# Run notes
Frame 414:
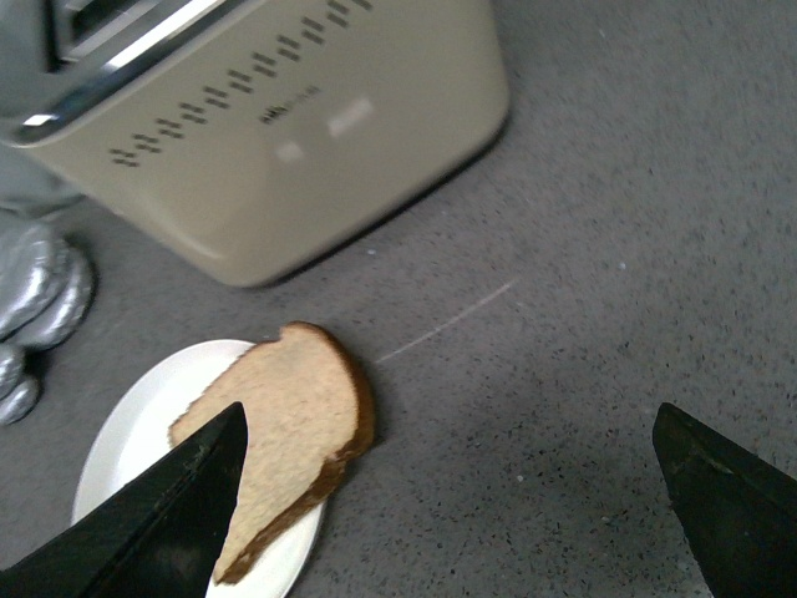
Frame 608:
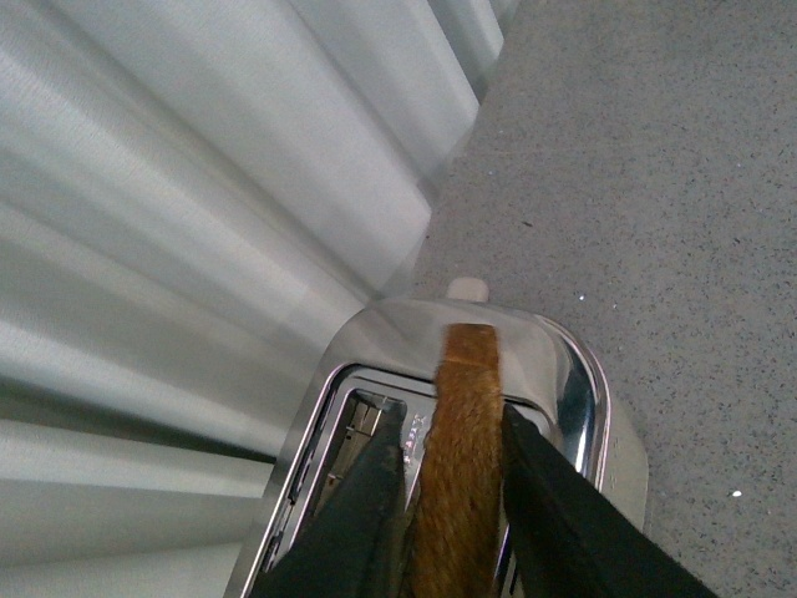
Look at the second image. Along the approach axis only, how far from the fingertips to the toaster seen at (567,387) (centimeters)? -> ~7.7 cm.
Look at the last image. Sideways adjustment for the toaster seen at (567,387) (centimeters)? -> Right by 5.8 cm.
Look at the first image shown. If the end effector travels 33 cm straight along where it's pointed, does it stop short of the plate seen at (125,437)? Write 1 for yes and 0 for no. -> 0
